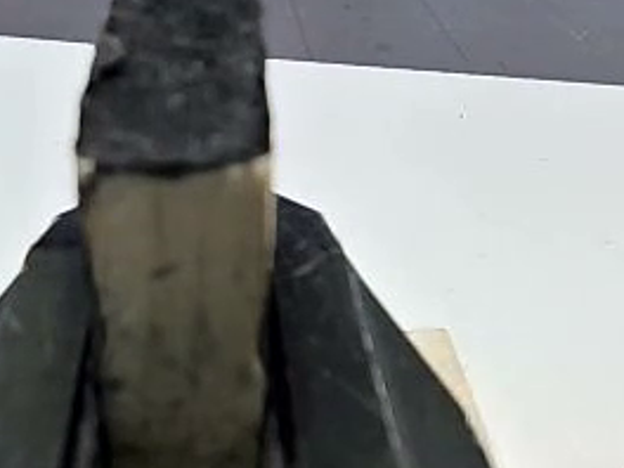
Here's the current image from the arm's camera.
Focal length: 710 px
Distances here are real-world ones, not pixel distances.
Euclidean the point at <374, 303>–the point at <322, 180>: 24.3 centimeters
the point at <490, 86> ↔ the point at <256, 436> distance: 37.5 centimeters
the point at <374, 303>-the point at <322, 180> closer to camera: the point at <374, 303>
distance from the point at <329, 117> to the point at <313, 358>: 30.0 centimeters
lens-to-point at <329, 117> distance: 35.7 centimeters
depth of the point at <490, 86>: 41.2 centimeters
